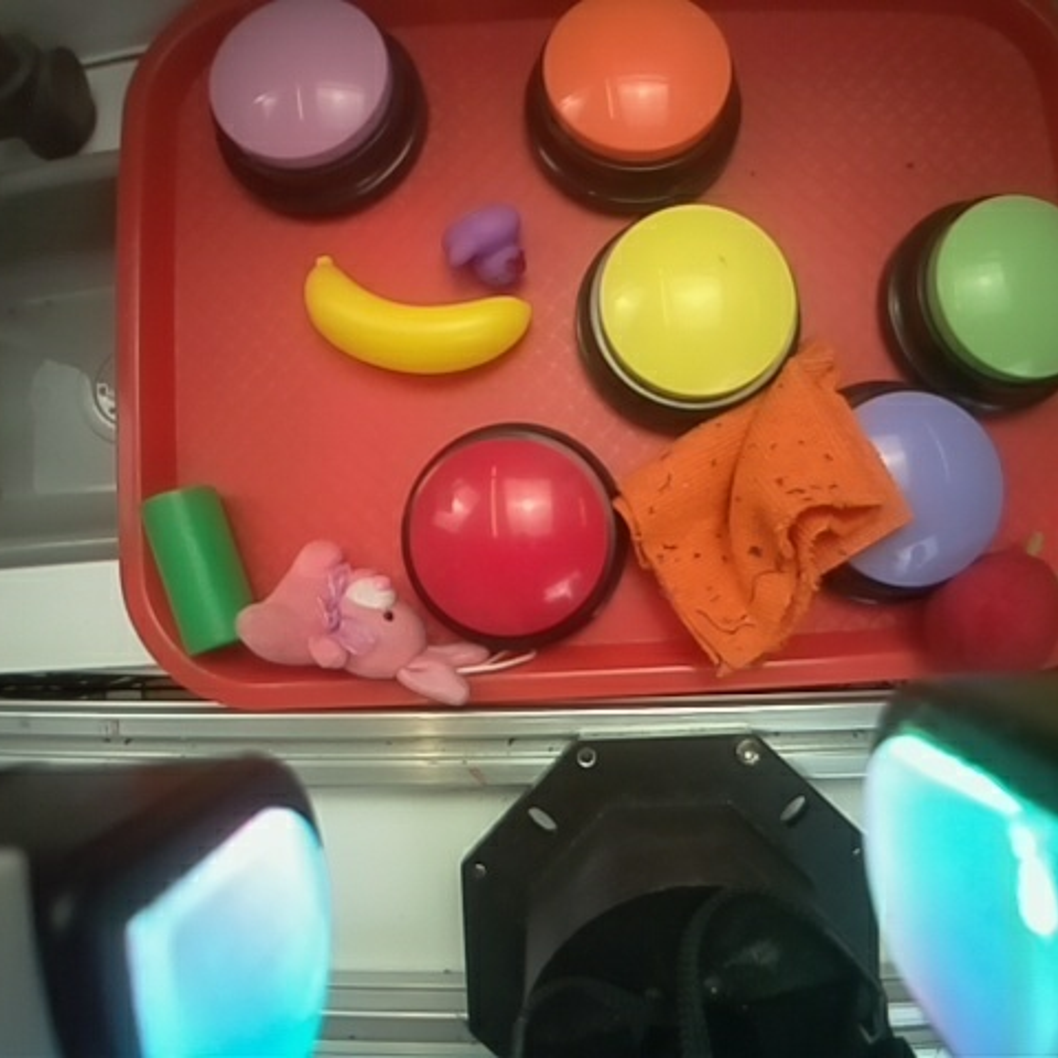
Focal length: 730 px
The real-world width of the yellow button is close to 8 centimeters.
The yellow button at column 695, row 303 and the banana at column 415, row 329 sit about 10 centimeters from each other.
